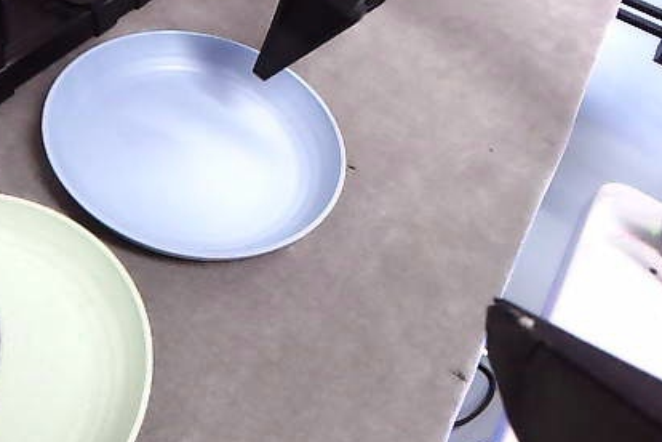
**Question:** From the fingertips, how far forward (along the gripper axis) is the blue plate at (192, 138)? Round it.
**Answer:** 14 in

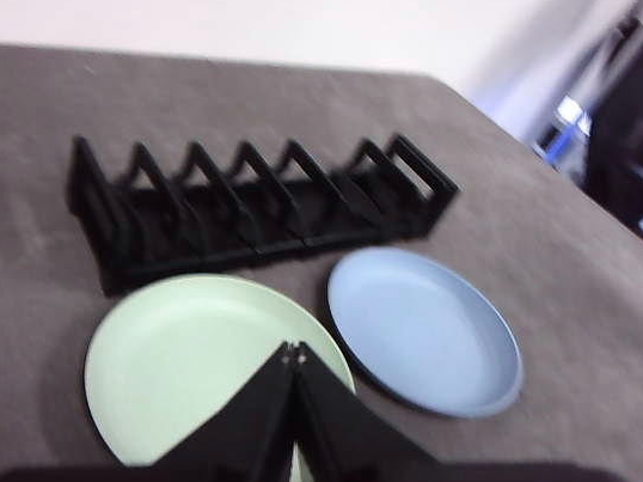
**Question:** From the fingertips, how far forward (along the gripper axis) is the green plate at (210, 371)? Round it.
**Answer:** 10 in

